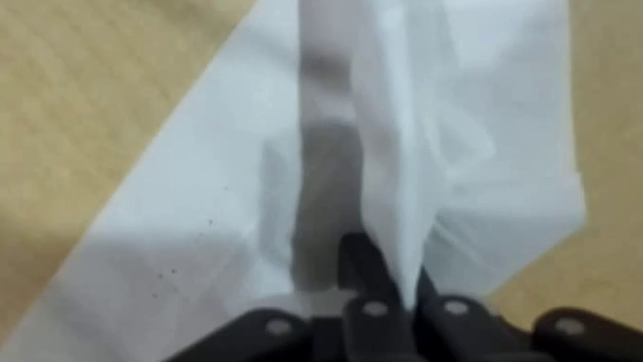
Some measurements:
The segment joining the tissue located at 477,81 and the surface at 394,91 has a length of 2.3 cm.
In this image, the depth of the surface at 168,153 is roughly 15.8 cm.
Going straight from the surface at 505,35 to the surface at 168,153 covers 8.2 cm.
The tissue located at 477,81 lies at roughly 16.8 cm from the camera.
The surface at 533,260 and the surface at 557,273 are 1.0 cm apart.
